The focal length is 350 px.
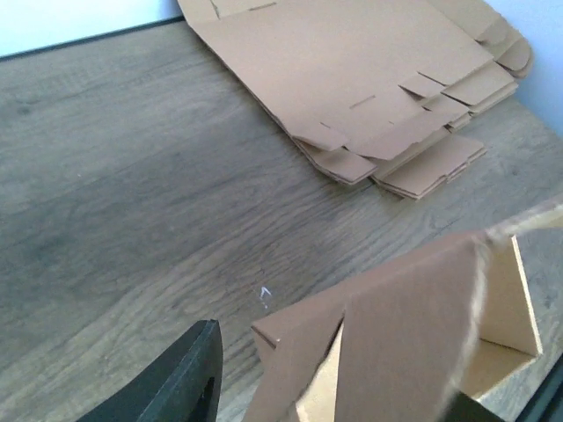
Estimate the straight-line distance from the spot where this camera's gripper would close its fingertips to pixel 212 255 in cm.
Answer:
29.5

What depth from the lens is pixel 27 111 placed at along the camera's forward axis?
1.375ft

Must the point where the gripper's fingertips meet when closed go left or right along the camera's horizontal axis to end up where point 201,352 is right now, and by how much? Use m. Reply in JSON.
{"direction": "left", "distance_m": 0.019}

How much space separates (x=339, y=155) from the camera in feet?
1.56

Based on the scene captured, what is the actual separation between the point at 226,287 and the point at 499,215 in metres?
0.40

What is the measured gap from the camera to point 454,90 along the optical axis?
59.6 cm

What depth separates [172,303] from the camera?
0.35 meters

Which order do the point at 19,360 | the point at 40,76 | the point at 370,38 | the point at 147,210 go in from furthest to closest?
the point at 370,38 → the point at 40,76 → the point at 147,210 → the point at 19,360

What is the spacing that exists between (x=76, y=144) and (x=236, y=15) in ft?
1.12

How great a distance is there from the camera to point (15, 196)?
0.36 meters

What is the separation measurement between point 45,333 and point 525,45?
853mm

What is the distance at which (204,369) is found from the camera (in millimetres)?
77

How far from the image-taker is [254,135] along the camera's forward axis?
0.47 meters

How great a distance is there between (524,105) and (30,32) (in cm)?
86.2

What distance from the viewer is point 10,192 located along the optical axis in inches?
14.41

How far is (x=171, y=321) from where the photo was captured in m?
0.34

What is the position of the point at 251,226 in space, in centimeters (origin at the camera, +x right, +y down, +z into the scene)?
(-4.0, 1.5, 40.6)

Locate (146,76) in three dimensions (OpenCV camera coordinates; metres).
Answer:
(-0.197, -0.196, 0.486)

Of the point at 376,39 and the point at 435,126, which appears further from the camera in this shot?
the point at 376,39

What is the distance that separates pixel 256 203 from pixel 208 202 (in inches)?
2.24

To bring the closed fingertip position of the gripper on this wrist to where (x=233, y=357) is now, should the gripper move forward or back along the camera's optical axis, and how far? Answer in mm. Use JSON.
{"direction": "forward", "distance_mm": 239}

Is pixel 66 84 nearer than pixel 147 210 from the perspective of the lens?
No

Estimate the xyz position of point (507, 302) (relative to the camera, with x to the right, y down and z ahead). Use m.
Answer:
(0.158, 0.063, 0.243)

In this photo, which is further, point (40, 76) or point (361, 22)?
point (361, 22)

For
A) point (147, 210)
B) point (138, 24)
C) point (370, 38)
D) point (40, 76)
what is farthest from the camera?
point (370, 38)

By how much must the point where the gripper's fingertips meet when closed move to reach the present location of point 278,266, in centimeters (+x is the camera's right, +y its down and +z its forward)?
(-0.8, 2.5, 29.3)

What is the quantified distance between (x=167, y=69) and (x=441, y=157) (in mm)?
417
